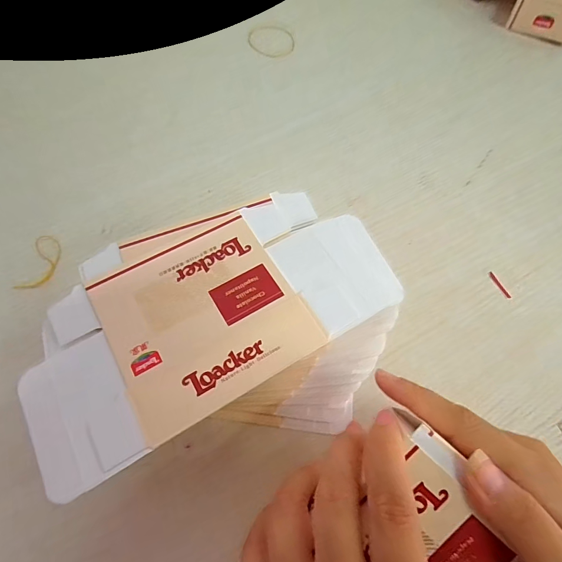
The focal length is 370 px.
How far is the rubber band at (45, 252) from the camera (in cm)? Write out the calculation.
Opposite edges: (51, 235), (25, 290)
Physical size ~ 4.7 cm
Size in the image = sqrt((51 - 25)**2 + (290 - 235)**2) = 61 px
Depth = focal length * physical size / size in the image = 370 * 4.7 / 61 = 28.5 cm
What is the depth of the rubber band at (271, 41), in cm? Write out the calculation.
Opposite edges: (247, 41), (295, 41)
Physical size ~ 5.3 cm
Size in the image = 295 - 247 = 48 px
Depth = focal length * physical size / size in the image = 370 * 5.3 / 48 = 40.9 cm
